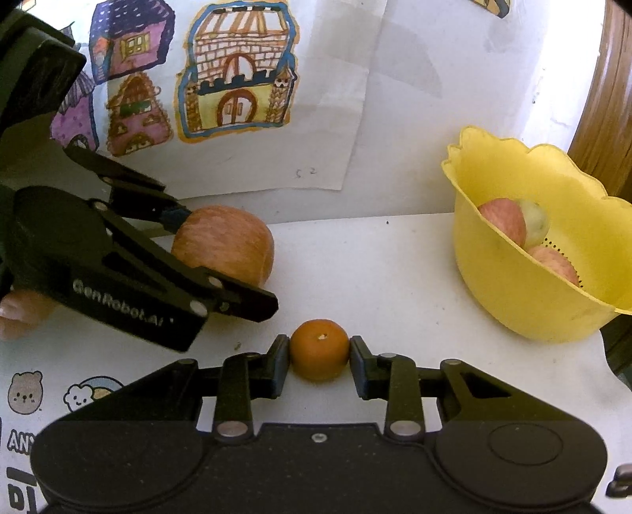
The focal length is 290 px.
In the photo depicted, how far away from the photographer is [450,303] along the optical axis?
0.204 metres

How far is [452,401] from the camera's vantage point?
0.230ft

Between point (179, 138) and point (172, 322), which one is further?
point (179, 138)

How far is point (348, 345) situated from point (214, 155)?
0.534 ft

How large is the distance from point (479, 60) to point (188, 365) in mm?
322

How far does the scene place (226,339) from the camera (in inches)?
6.64

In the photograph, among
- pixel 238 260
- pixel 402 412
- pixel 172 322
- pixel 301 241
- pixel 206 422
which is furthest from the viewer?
pixel 301 241

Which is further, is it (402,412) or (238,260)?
(238,260)

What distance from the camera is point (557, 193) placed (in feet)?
0.722

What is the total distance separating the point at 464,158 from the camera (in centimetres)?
21.5

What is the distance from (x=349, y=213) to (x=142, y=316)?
22.4 centimetres

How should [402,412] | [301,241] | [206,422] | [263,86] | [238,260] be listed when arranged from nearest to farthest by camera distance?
[402,412], [206,422], [238,260], [263,86], [301,241]

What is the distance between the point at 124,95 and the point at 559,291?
29.6 centimetres

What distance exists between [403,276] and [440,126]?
0.152 metres

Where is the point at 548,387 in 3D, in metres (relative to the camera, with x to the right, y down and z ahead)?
(0.166, 0.082, 0.154)

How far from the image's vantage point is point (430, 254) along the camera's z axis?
23.9 centimetres

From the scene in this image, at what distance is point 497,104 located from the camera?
235 mm

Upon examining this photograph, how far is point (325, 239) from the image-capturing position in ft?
0.784

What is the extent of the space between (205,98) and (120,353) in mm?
175

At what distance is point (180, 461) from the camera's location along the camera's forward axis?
0.139 ft

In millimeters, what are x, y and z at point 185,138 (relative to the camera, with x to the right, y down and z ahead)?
(-94, -95, 178)

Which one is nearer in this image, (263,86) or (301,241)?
(263,86)

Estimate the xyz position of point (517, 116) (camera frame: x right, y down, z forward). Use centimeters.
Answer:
(23.0, -18.3, 25.1)
